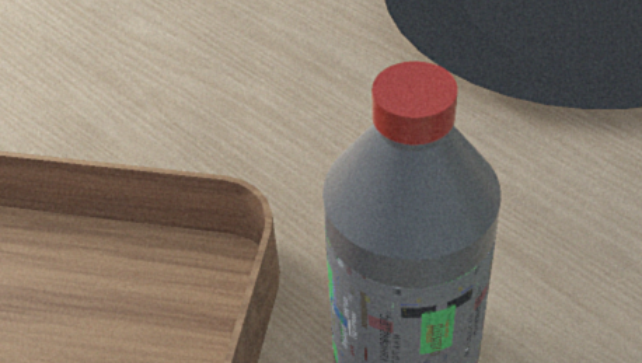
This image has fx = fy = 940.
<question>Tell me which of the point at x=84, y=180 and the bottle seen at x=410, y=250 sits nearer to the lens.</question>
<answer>The bottle seen at x=410, y=250.</answer>
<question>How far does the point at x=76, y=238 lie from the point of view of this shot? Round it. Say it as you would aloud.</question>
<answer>Fifty-two centimetres.</answer>
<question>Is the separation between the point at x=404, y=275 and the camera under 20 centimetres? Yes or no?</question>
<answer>No.</answer>
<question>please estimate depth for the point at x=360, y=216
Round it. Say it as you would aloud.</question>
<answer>Thirty-five centimetres.</answer>
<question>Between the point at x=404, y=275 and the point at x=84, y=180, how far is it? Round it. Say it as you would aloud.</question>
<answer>Twenty-two centimetres.</answer>
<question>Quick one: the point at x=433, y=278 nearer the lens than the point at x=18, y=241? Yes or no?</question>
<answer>Yes.</answer>
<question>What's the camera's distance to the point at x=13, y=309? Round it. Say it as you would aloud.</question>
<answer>Forty-eight centimetres.</answer>
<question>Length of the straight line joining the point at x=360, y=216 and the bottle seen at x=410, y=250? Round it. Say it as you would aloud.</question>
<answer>Two centimetres.</answer>
